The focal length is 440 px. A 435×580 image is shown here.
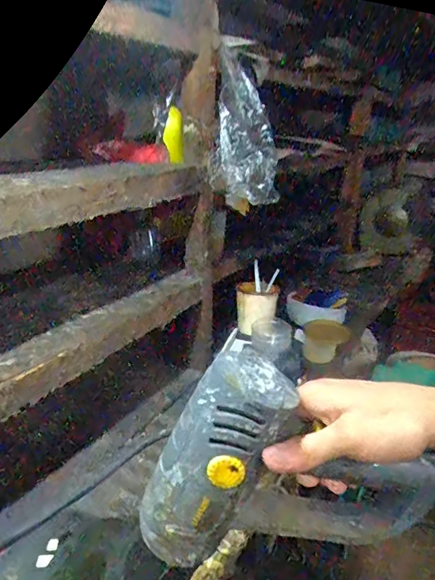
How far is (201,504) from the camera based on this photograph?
0.319 m

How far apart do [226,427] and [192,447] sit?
0.110ft

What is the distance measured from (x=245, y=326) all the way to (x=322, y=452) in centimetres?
67.7

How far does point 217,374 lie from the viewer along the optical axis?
1.021ft

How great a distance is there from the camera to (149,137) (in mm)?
768

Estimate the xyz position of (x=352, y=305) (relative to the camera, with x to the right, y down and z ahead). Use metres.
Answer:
(0.317, 0.037, 1.031)

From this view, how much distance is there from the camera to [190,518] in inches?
12.72

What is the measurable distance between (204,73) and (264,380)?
538 millimetres

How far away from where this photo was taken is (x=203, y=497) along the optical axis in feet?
1.042

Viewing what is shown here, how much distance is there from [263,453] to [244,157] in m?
0.509

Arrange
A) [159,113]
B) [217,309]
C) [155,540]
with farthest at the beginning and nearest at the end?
1. [217,309]
2. [159,113]
3. [155,540]

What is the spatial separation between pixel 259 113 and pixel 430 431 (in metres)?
0.611

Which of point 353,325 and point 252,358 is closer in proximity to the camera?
point 252,358

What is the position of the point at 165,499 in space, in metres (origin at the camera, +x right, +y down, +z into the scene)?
(-0.039, 0.157, 0.329)

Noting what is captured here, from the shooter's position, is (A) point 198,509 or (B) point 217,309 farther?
(B) point 217,309

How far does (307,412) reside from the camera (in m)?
0.335

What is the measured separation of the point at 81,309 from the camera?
2.146 feet

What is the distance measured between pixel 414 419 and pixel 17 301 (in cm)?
51.9

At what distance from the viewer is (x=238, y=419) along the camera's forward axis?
302mm

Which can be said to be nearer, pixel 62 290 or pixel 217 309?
pixel 62 290

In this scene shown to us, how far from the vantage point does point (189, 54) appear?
26.43 inches

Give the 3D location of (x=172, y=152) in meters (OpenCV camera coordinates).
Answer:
(-0.078, -0.237, 0.759)

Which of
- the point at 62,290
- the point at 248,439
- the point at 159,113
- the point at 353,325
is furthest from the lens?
the point at 353,325
